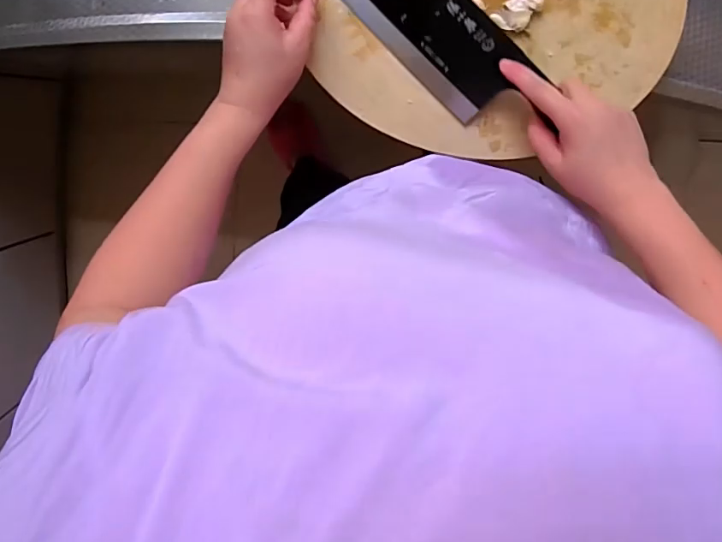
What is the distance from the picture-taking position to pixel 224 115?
1.234ft

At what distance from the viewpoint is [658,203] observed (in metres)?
0.350

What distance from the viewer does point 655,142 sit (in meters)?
1.148

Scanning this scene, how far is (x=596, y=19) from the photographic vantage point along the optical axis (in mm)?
407

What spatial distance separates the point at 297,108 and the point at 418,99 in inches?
34.39

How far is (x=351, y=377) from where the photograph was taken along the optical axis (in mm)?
191

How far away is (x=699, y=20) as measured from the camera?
44.4cm

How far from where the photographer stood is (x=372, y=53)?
43.6 centimetres

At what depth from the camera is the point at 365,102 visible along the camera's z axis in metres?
0.449

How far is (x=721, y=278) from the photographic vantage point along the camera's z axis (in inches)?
12.92

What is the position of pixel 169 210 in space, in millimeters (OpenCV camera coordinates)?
(-135, -40, 351)

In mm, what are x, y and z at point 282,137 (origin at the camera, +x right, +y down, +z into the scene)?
(-189, -309, 1210)

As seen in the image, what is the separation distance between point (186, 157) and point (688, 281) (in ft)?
1.256

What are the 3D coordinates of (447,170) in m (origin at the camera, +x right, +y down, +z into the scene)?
(0.067, -0.079, 0.409)
